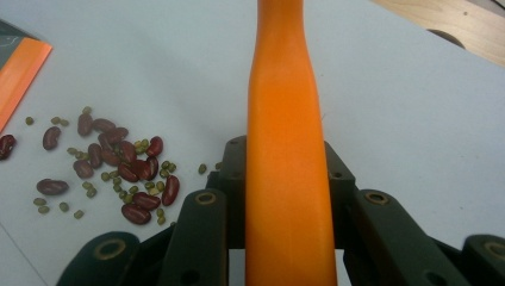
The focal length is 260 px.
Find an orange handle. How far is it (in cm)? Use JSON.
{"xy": [290, 250], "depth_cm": 6.4}
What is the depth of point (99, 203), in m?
0.143
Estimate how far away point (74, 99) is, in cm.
17.0
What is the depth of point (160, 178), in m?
0.149
